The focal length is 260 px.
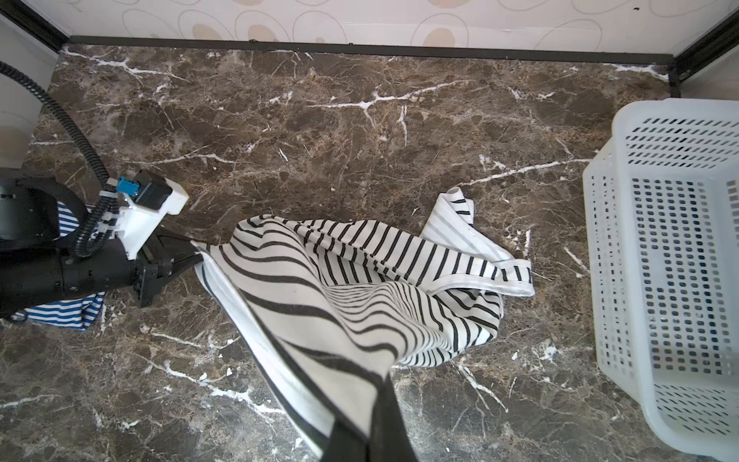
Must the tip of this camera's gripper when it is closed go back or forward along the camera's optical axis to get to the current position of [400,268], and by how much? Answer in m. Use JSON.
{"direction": "forward", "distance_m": 0.275}

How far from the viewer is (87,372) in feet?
1.282

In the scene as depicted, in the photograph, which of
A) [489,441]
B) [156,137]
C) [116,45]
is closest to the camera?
[489,441]

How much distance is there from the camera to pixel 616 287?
0.308m

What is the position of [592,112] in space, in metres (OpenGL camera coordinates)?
(0.365, 0.177, -0.421)

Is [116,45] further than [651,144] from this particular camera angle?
Yes

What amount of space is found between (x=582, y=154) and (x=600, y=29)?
0.204 metres

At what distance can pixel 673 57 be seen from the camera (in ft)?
1.479

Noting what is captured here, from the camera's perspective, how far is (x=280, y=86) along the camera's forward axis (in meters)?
0.462

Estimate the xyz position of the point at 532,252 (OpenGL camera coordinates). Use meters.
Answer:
(0.245, -0.032, -0.388)

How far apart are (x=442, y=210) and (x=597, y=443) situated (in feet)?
1.143

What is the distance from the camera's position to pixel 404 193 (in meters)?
0.415

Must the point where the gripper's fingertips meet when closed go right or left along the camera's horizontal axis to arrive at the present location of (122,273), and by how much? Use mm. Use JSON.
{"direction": "left", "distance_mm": 285}

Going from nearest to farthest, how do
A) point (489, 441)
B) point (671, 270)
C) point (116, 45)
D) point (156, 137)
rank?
point (489, 441) → point (671, 270) → point (156, 137) → point (116, 45)

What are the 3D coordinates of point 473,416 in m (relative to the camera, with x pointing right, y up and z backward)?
(0.144, -0.238, -0.353)

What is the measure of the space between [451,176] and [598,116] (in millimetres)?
258

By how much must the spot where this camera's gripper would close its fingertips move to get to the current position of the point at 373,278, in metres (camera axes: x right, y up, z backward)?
(0.007, -0.016, -0.281)

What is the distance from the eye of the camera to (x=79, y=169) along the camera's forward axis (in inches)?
17.82

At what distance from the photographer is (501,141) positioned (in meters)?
0.421

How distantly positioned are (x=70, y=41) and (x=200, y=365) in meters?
0.661

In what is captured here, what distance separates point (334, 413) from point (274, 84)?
1.687 feet

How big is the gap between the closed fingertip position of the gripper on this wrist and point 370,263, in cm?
28.0

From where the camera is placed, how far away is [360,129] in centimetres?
43.8

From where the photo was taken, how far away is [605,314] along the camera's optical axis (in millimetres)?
330

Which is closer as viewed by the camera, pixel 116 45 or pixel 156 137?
pixel 156 137

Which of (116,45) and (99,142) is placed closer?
(99,142)

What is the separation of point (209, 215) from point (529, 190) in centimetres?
51.4
